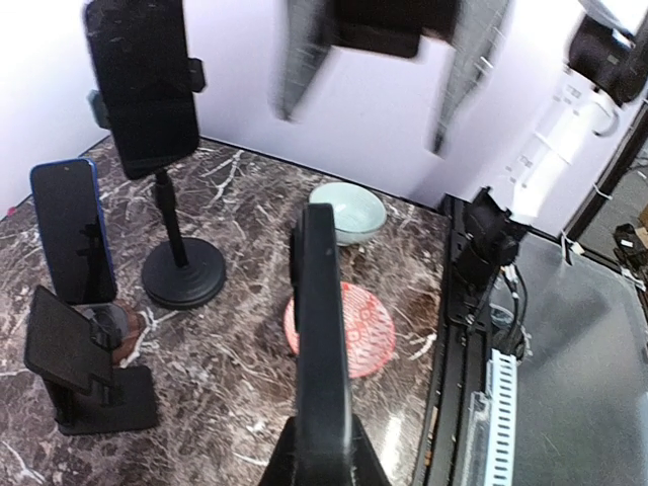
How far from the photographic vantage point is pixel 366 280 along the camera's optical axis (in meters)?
0.476

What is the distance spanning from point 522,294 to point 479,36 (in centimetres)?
50.8

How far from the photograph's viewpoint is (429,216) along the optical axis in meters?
0.604

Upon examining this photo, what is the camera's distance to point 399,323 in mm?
433

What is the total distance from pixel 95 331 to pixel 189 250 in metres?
0.200

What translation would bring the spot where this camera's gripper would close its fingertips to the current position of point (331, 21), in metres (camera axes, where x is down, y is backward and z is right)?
(-0.168, -0.060, 0.006)

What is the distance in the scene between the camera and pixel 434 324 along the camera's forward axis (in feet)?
1.442

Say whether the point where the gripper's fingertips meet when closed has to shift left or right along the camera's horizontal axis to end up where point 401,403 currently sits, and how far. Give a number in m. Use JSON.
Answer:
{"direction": "right", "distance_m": 0.094}

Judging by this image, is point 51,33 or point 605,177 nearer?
point 51,33

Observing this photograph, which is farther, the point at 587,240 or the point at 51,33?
the point at 587,240

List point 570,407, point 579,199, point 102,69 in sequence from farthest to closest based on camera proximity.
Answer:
point 579,199 > point 570,407 > point 102,69

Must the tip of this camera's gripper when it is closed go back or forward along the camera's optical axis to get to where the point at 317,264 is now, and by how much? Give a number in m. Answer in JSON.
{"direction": "back", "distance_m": 0.019}

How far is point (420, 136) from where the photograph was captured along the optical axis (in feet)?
1.993

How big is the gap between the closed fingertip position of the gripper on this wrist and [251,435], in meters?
0.264

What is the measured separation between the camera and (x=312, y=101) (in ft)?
2.073

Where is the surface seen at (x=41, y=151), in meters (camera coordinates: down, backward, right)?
(-0.175, -0.496, -0.518)

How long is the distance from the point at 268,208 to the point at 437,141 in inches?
17.42

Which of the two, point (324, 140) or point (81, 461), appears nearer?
point (81, 461)

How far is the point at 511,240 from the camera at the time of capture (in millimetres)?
395

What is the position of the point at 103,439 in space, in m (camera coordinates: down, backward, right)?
(0.197, -0.267, -0.214)

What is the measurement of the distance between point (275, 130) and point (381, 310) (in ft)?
1.555

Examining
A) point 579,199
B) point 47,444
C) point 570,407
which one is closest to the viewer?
point 47,444

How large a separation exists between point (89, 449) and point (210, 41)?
0.710 m

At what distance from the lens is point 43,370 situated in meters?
0.171

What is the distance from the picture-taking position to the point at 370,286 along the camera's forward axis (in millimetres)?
470

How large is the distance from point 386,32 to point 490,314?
427mm

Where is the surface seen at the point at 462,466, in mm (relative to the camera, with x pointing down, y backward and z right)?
(243, -305, 161)
